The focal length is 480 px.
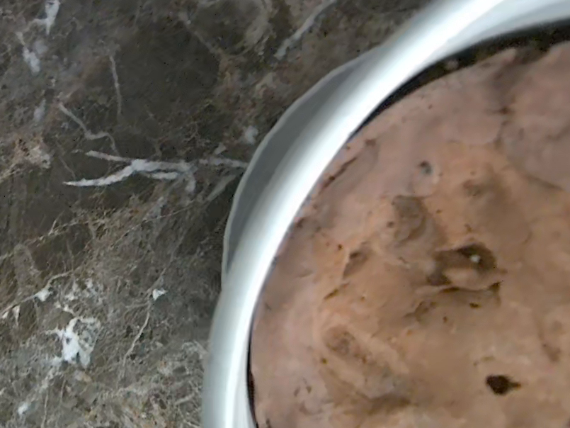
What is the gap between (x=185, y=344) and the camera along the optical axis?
277 millimetres

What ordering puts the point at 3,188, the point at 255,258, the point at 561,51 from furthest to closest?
the point at 3,188 → the point at 561,51 → the point at 255,258

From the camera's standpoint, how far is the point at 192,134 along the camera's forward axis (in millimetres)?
274

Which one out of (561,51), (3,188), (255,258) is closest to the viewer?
(255,258)

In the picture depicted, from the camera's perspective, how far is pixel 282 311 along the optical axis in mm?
158

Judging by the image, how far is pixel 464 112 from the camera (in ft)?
0.512

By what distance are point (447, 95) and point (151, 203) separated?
17.0cm

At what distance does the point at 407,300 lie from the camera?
0.158 m

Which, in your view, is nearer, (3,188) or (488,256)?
(488,256)

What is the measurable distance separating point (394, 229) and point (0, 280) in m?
0.241

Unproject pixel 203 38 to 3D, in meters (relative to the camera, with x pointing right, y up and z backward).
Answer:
(-0.046, 0.093, -0.273)

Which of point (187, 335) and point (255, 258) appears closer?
point (255, 258)

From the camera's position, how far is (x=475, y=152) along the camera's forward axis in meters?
0.158

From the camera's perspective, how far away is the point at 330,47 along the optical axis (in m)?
0.276

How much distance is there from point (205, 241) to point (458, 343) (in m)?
0.150

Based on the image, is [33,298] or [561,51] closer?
[561,51]

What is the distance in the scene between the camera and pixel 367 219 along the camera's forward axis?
15.8 centimetres

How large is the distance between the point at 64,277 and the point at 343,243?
19.1 centimetres

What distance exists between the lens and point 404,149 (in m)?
0.157

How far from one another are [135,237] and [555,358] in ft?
0.641

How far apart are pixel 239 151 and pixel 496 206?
0.478ft

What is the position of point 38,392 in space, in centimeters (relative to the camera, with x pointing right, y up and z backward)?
(-15.4, -10.9, -27.4)

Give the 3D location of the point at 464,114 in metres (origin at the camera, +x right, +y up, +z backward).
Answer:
(0.046, 0.026, -0.156)
